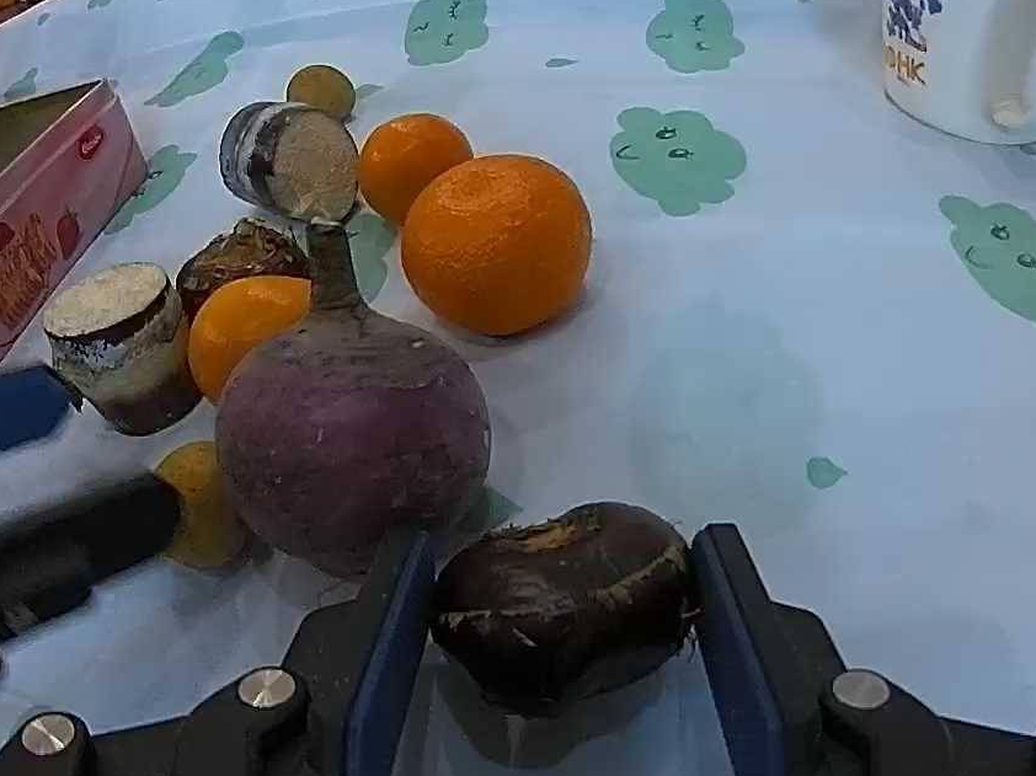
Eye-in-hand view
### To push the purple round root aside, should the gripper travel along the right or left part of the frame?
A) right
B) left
B)

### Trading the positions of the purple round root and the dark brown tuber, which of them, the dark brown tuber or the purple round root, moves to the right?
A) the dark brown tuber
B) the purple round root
B)

